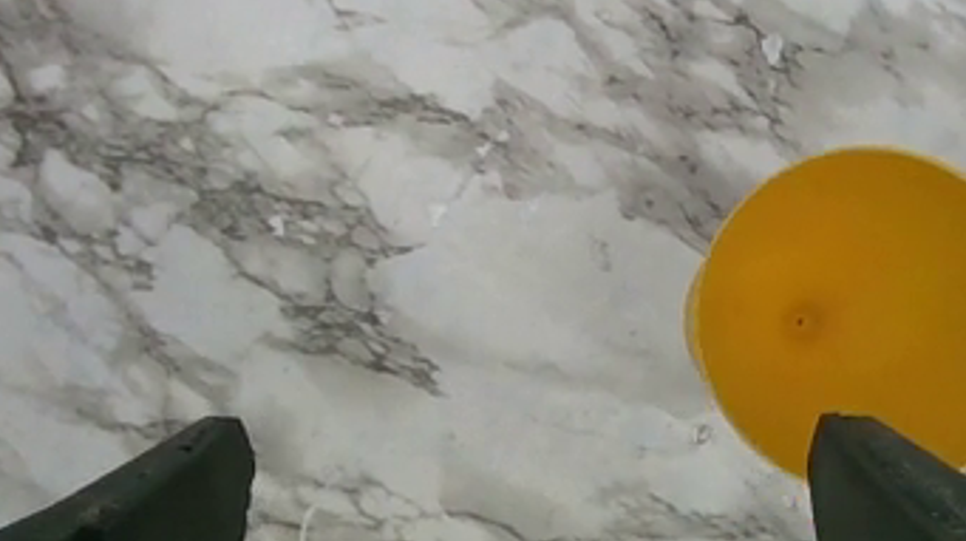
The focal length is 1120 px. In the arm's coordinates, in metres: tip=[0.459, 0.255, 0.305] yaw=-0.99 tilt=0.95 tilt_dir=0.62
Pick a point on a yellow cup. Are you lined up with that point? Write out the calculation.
Yellow cup: at (868, 284)
Going straight down, the gripper lands at: (593, 395)
Error right in the picture ≈ 0.083 m
Error up in the picture ≈ 0.033 m
Picture right, in the arm's axes = (cos(yaw), sin(yaw)) = (cos(-0.99), sin(-0.99)) = (0.549, -0.836)
Picture up, in the arm's axes = (-sin(yaw), cos(yaw)) = (0.836, 0.549)
Move = error right × picture right + error up × picture up = 0.083 × (0.549, -0.836) + 0.033 × (0.836, 0.549) = (0.073, -0.051) m
Goal = tip + move = (0.459, 0.255) + (0.073, -0.051) = (0.532, 0.204) m
Length of the move = √(0.073² + (-0.051)²) = 0.089 m
Lined up (within 0.02 m)? 0.089 ≥ 0.02, so no
